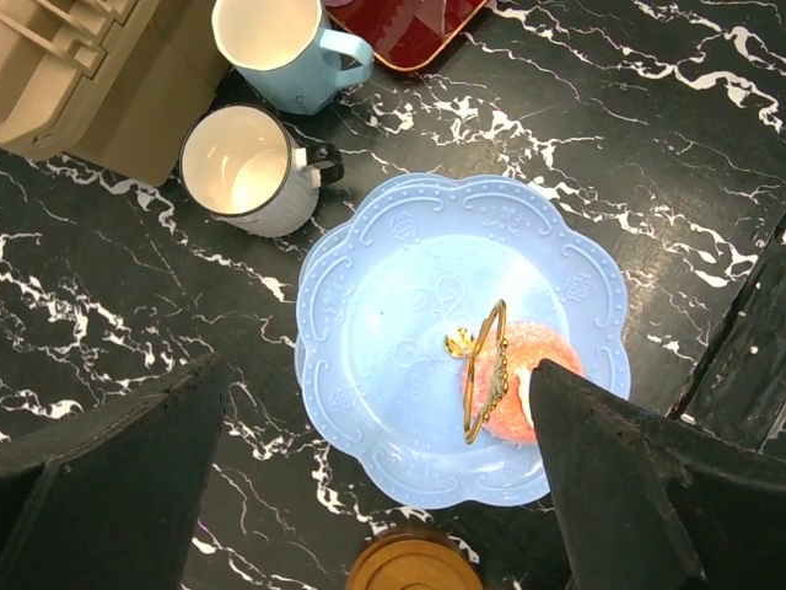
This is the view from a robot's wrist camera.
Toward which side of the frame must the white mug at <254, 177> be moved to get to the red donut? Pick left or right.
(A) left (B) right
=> B
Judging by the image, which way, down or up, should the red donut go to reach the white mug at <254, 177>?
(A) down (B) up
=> B
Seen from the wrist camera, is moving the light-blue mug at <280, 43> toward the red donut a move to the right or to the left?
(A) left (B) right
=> B
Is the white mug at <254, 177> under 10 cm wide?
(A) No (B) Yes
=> B
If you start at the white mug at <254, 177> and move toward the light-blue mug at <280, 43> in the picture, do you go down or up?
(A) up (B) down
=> A
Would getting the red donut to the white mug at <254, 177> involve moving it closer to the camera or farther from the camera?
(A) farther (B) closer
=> A
